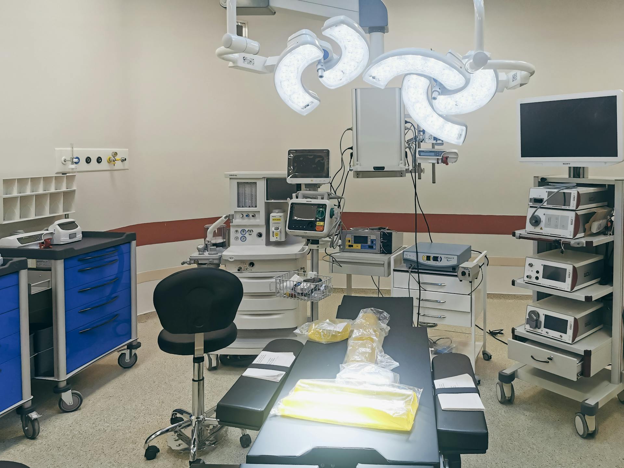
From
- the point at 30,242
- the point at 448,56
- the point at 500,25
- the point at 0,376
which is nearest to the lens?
the point at 448,56

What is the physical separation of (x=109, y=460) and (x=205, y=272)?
110 cm

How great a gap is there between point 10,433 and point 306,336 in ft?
5.69

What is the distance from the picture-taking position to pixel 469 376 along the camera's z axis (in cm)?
201

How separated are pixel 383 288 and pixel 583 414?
9.73ft

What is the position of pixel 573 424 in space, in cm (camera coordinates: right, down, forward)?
(145, 106, 280)

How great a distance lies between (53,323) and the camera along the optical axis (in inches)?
117

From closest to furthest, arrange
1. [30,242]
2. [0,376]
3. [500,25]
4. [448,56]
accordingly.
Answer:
[448,56], [0,376], [30,242], [500,25]

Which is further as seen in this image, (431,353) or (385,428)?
(431,353)

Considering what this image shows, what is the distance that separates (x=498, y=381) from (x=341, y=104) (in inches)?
129

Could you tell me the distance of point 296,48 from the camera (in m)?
1.54

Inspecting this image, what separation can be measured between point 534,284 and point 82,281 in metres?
2.70

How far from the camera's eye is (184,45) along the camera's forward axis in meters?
4.80

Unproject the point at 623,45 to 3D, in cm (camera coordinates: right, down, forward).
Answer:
(289, -174, 468)

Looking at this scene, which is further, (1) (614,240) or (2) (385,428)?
(1) (614,240)

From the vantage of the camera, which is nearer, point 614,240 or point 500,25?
point 614,240

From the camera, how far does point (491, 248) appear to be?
522 cm

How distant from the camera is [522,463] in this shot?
245cm

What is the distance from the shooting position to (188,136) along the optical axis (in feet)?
16.1

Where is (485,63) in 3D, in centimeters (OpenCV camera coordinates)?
(47, -47, 138)

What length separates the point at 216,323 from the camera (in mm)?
2326

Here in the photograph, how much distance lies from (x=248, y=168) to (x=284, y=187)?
175 centimetres

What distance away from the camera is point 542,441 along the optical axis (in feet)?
8.66
